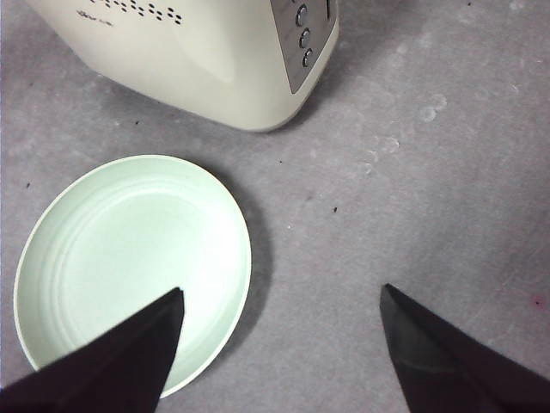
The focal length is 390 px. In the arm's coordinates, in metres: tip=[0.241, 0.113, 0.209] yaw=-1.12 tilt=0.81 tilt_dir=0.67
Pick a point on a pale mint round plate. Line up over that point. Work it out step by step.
Pale mint round plate: pixel (148, 225)
Going straight down, the gripper lands at: (333, 343)
Offset right in the image ≈ -0.156 m
Offset up in the image ≈ 0.096 m
Image right, in the arm's axes = (cos(yaw), sin(yaw)) = (cos(-1.12), sin(-1.12)) = (0.436, -0.900)
Image up, in the arm's axes = (-sin(yaw), cos(yaw)) = (0.900, 0.436)
Move = offset right × image right + offset up × image up = -0.156 × (0.436, -0.900) + 0.096 × (0.900, 0.436) = (0.018, 0.182) m
Target = tip + move = (0.241, 0.113) + (0.018, 0.182) = (0.259, 0.295) m
Distance to move = √(0.018² + 0.182²) = 0.183 m
Lined up to begin with (within 0.02 m)? 0.183 ≥ 0.02, so no
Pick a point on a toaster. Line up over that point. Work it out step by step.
Toaster: pixel (239, 64)
Going straight down, the gripper lands at: (333, 343)
Offset right in the image ≈ -0.046 m
Offset up in the image ≈ 0.165 m
Image right, in the arm's axes = (cos(yaw), sin(yaw)) = (cos(-1.12), sin(-1.12)) = (0.436, -0.900)
Image up, in the arm's axes = (-sin(yaw), cos(yaw)) = (0.900, 0.436)
Move = offset right × image right + offset up × image up = -0.046 × (0.436, -0.900) + 0.165 × (0.900, 0.436) = (0.128, 0.113) m
Target = tip + move = (0.241, 0.113) + (0.128, 0.113) = (0.369, 0.226) m
Distance to move = √(0.128² + 0.113²) = 0.171 m
Lined up to begin with (within 0.02 m)? 0.171 ≥ 0.02, so no
